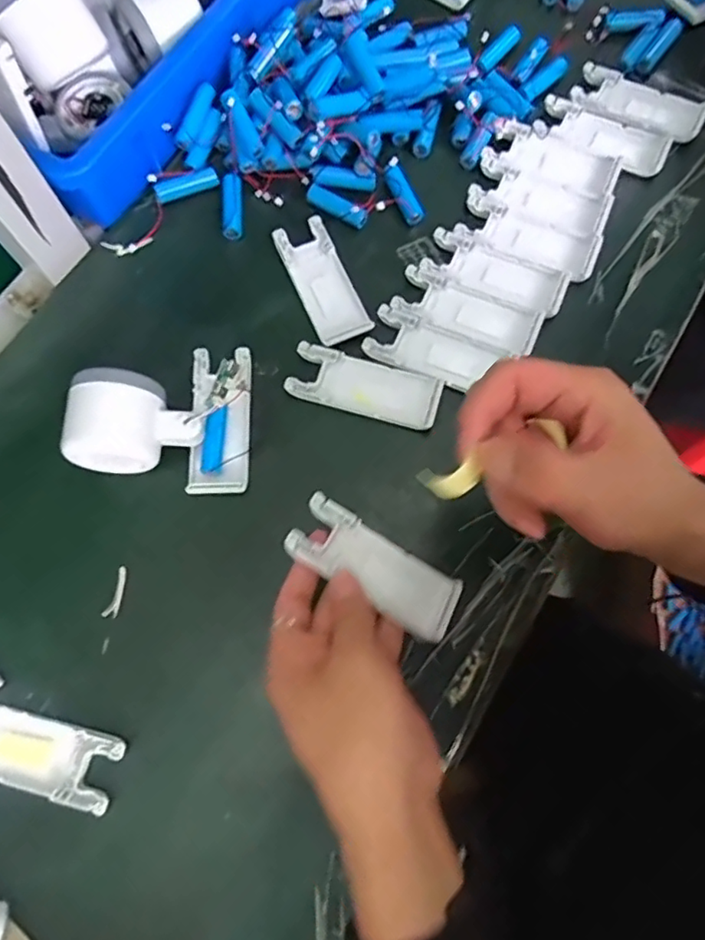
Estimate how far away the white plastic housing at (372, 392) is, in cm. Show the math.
Edges: (286, 378), (435, 419)
Physical size ≈ 10.7 cm
Size in the image = sqrt((435 - 286)^2 + (419 - 378)^2) = 155 px
Focal length ≈ 580 px
Depth = focal length * physical size / size in the image = 580 * 10.7 / 155 = 40.0 cm
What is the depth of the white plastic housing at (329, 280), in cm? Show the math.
Edges: (282, 228), (337, 344)
Physical size ≈ 9.5 cm
Size in the image = sqrt((337 - 282)^2 + (344 - 228)^2) = 128 px
Depth = focal length * physical size / size in the image = 580 * 9.5 / 128 = 43.0 cm
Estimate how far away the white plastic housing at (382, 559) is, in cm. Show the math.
Edges: (289, 532), (446, 631)
Physical size ≈ 10.9 cm
Size in the image = sqrt((446 - 289)^2 + (631 - 532)^2) = 186 px
Depth = focal length * physical size / size in the image = 580 * 10.9 / 186 = 34.0 cm
